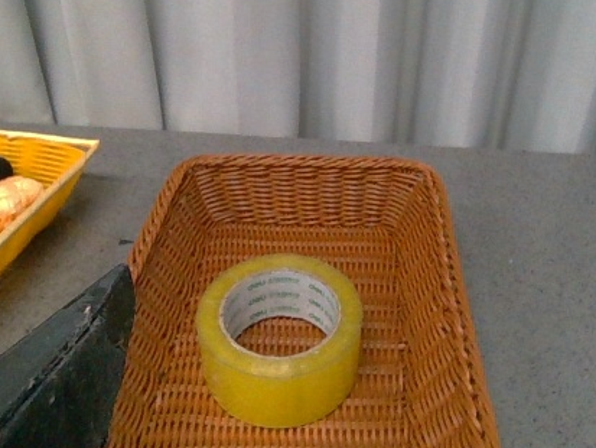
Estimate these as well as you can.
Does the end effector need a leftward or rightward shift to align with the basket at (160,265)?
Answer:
left
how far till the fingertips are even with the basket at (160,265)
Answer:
about 264 millimeters
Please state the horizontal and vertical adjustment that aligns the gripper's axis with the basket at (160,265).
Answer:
left by 126 millimeters, down by 230 millimeters
